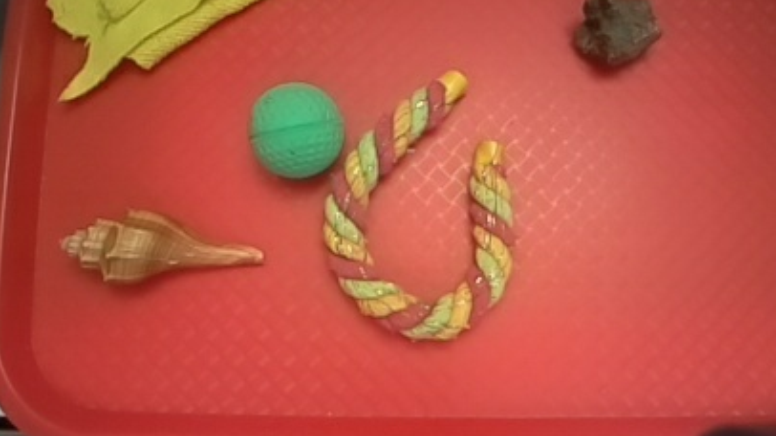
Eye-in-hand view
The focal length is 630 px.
> With y growing downward, would a filter keeping objects whose y is smaller than the y of the green ball keep the dark rock?
yes
> To slide the dark rock horizontally in the image until it touches the shell, which way does the dark rock move, right or left?
left
> Would lifting the shell straight up in the picture leave it on the left side of the image?
yes
> As a shutter curtain closes across the frame starting from the right, which is hidden last, the dark rock or the green ball?
the green ball
> Sorting the shell and the green ball by pixel row counted from the top, smallest first, which ends up first in the list: the shell or the green ball?
the green ball
